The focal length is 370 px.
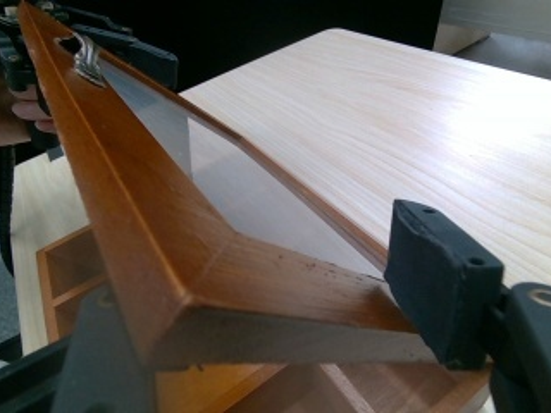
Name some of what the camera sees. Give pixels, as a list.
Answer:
- small metal clasp (83, 59)

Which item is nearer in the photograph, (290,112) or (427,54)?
(290,112)

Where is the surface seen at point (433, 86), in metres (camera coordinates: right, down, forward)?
(0.201, -0.153, 0.478)

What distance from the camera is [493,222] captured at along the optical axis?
302mm

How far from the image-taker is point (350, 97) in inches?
19.58

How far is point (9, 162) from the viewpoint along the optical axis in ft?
1.415

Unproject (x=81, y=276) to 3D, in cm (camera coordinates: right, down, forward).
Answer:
(-15.7, 5.7, 29.9)

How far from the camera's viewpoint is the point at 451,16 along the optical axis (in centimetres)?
177.7

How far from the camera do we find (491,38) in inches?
87.37

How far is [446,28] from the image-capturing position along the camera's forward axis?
188.8 centimetres

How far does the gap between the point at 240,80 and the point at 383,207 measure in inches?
14.55

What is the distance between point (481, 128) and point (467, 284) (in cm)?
38.6

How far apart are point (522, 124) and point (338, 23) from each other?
3.227 ft

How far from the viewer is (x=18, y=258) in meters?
0.374

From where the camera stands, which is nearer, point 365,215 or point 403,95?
point 365,215

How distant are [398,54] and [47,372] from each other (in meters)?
0.612

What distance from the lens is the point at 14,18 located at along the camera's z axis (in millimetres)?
254

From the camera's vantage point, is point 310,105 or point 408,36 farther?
point 408,36
